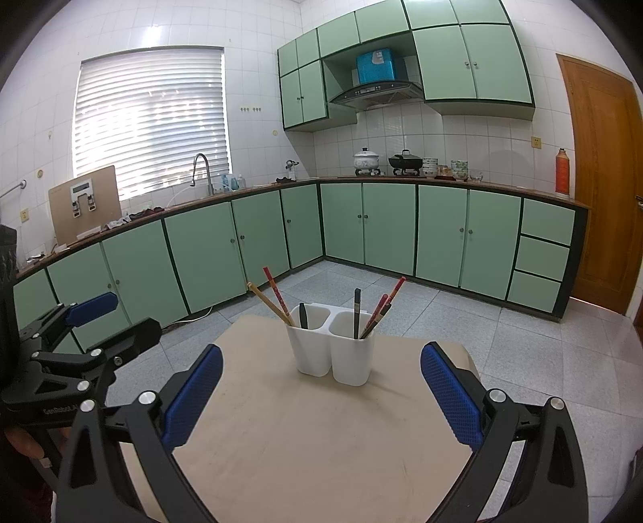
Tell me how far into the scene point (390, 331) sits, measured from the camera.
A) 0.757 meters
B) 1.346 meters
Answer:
B) 1.346 meters
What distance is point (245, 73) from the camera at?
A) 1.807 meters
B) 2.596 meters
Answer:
A) 1.807 meters
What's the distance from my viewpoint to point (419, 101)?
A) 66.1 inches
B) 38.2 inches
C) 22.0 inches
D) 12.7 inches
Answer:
A) 66.1 inches
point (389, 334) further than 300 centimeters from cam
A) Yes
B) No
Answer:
B) No
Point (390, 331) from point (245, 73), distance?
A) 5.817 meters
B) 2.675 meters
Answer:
B) 2.675 meters
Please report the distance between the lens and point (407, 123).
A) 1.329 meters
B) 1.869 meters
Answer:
B) 1.869 meters
